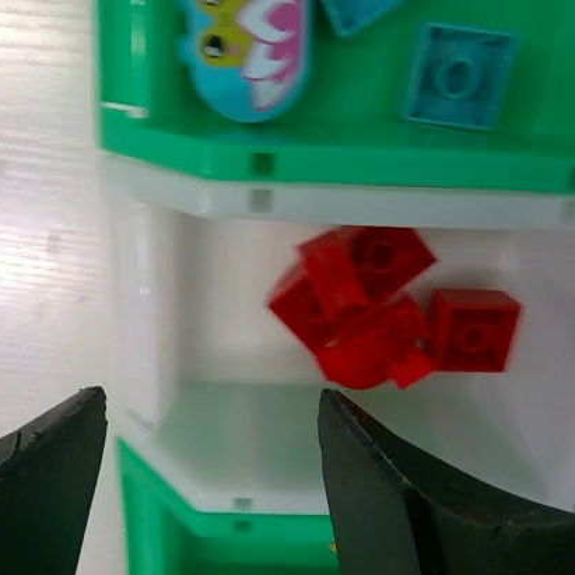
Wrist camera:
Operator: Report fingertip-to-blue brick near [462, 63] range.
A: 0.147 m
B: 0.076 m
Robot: A: 0.147 m
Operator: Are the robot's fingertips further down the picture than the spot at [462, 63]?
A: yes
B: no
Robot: A: yes
